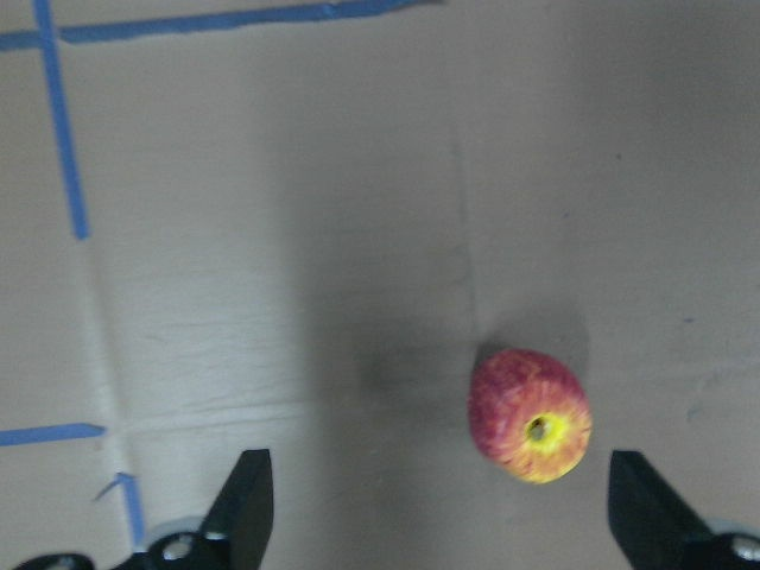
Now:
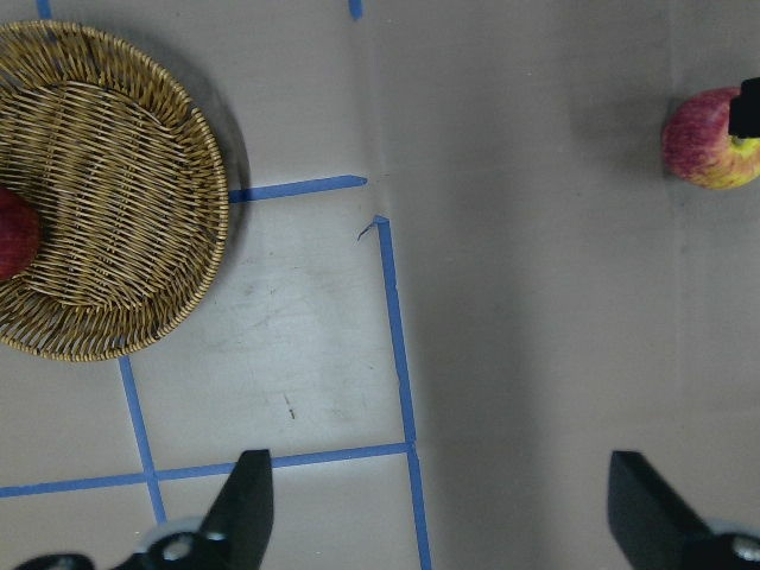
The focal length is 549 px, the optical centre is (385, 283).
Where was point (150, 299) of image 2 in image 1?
out of view
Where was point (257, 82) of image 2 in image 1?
out of view
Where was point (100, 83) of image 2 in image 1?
out of view
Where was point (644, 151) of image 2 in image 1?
[448, 404]
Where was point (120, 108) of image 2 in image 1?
out of view
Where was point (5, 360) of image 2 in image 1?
out of view
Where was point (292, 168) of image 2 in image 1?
[10, 413]
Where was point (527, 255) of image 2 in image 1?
[308, 525]
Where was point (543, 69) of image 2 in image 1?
[321, 306]
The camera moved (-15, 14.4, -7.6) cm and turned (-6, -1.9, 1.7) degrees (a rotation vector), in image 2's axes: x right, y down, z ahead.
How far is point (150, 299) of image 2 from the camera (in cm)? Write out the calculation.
Same point in image 1: out of view, so can't triangulate
Depth by eye ≈ 45.2 cm
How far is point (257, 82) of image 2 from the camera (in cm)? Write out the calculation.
Same point in image 1: out of view, so can't triangulate
Depth by eye ≈ 42.6 cm
